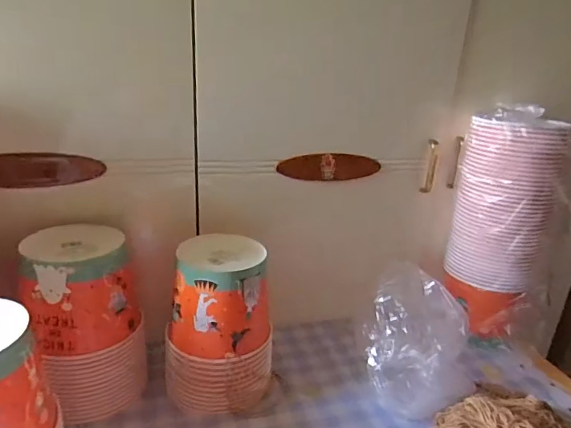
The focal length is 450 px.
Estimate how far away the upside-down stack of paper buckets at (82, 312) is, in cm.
64.7
